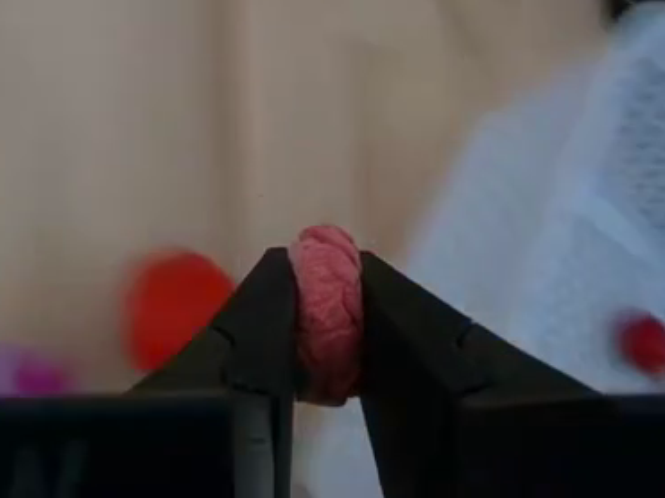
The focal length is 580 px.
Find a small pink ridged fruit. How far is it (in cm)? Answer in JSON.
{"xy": [328, 264], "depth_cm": 9.3}
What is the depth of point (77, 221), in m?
0.197
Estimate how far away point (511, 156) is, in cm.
24.0
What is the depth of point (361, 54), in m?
0.245
